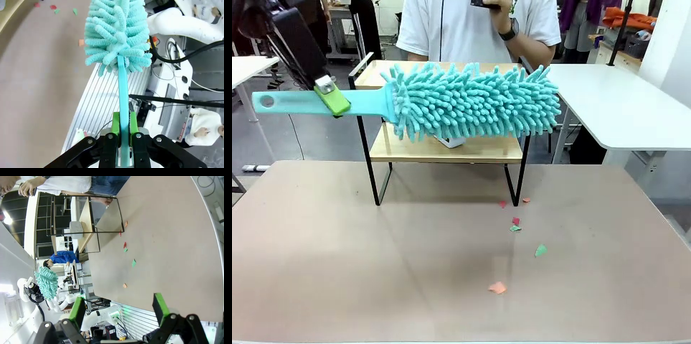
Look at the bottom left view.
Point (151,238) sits 0.437 metres from the camera.
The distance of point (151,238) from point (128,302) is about 0.368 metres.
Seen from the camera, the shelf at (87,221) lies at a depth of 0.598 metres.
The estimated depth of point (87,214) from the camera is 0.594 metres.
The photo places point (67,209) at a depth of 4.460 metres.
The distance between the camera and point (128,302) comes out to 0.643 metres.
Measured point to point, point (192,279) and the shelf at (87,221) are 0.525 metres apart.
